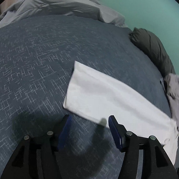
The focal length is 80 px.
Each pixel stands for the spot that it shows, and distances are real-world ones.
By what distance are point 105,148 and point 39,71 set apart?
0.178 meters

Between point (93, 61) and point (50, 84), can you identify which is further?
point (93, 61)

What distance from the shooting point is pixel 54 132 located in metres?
0.070

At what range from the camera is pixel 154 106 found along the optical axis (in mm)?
233

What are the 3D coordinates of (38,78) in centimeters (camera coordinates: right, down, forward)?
(-8.7, -1.9, 12.6)

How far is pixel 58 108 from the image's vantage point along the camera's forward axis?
0.118m

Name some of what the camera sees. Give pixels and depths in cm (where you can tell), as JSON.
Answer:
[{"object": "dark blue cover", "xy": [27, 69], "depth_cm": 12.4}, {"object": "long sleeve", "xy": [103, 95]}]

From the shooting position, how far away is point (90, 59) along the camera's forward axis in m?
0.194

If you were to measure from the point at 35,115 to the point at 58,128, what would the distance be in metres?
0.049

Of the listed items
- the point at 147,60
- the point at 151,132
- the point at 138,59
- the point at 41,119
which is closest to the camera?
the point at 41,119

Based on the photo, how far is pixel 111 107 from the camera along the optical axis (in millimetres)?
157

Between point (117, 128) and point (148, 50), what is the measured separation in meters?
0.745

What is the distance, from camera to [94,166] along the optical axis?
91mm

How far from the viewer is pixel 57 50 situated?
172mm

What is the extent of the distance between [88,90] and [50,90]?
0.066m

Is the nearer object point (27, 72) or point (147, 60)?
point (27, 72)

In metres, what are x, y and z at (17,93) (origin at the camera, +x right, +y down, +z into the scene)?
(-0.112, 0.005, 0.098)

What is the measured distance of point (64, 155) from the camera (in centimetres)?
8.8
